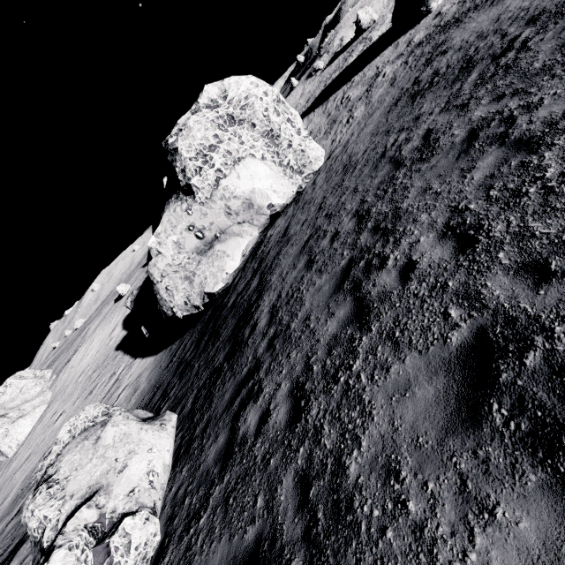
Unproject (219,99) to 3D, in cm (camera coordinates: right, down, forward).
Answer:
(-316, -918, 1416)

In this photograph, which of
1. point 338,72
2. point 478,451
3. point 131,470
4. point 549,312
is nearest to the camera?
point 478,451

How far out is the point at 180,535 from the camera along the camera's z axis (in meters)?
5.51

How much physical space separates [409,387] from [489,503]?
1391 millimetres

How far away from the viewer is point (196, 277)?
16.2 meters

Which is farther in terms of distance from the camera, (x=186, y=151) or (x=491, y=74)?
(x=186, y=151)

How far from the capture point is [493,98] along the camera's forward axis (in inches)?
272

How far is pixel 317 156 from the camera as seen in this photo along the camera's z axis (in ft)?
53.8

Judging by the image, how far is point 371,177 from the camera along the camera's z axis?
9.97 meters

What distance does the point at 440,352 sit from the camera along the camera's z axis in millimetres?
3670

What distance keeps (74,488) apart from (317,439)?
6.64 m

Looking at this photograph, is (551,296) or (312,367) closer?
(551,296)

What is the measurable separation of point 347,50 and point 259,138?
29.3m

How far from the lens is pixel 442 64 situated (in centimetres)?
1191

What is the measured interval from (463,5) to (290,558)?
24181 mm

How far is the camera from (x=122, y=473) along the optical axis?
6648mm

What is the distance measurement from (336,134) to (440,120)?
11574 millimetres

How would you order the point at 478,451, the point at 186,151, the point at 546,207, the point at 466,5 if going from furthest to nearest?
the point at 466,5
the point at 186,151
the point at 546,207
the point at 478,451

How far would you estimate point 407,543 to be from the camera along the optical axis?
2.65 metres

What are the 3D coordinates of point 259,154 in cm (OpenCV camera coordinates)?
(-120, -654, 1448)

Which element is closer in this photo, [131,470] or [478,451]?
[478,451]

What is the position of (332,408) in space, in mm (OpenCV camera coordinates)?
(799, 2014, 4523)

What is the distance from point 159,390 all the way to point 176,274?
6.59 meters
